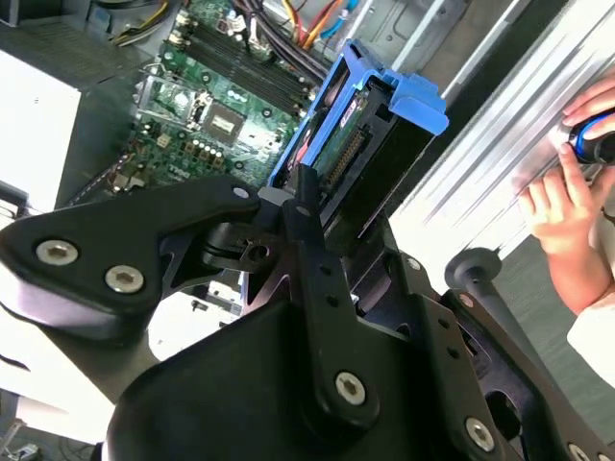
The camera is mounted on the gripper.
How far is point column 126, row 25 from where the picture was taken? Use a full sentence.
Point column 126, row 25 appears at a camera distance of 15.4 inches.

Estimate depth: point column 512, row 271. Use a full sentence.
The z-distance from the camera to point column 512, row 271 is 64.7 inches.

What is the direct line distance between point column 420, row 360 and point column 126, row 25? Use a full sentence.
From point column 420, row 360 to point column 126, row 25 it is 17.5 inches.

Which is farther from the spot the photo was taken from, point column 590, row 417 or point column 420, row 360? Use a full sentence.
For point column 590, row 417 versus point column 420, row 360, the deeper object is point column 590, row 417.

How far into the scene is point column 147, row 202, counting from the camera? Use a full sentence.
The photo places point column 147, row 202 at a depth of 3.4 inches.

